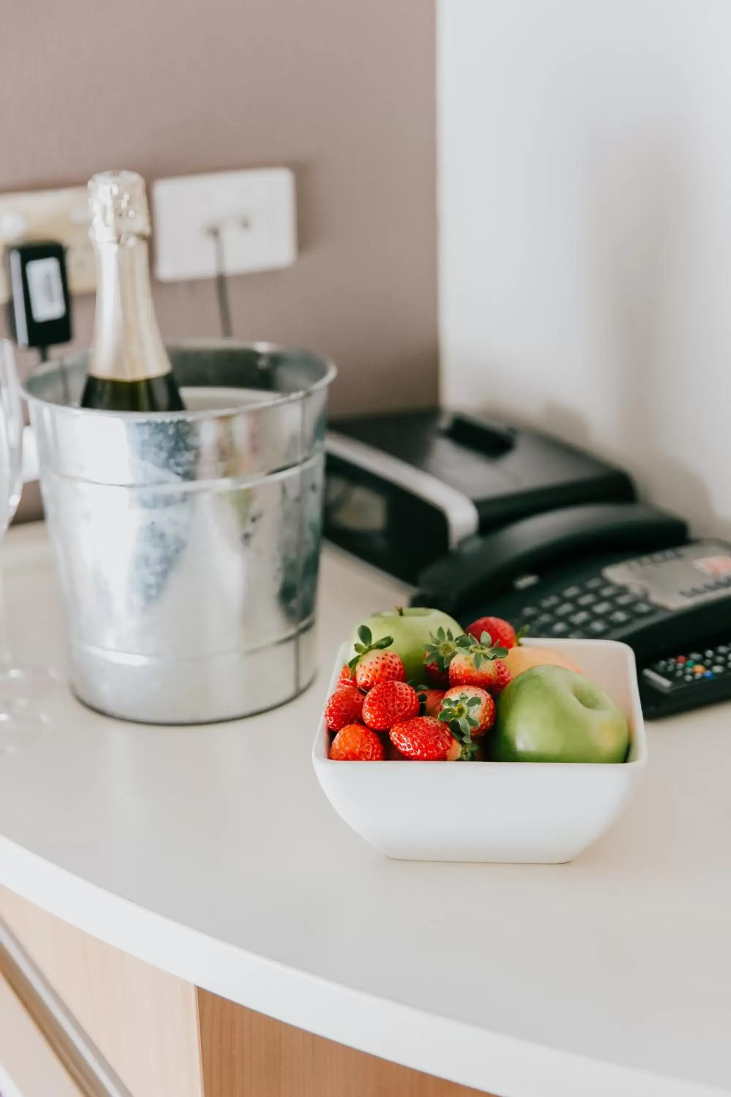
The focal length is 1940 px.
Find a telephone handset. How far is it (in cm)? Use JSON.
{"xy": [544, 549], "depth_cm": 133.3}
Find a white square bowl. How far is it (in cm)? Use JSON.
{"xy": [493, 790], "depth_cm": 104.9}
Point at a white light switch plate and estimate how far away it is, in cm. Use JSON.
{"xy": [234, 217], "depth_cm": 153.0}
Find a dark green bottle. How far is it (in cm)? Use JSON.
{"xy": [125, 305], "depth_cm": 123.3}
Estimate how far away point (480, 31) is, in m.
1.555
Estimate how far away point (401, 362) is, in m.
1.672
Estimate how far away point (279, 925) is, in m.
1.045
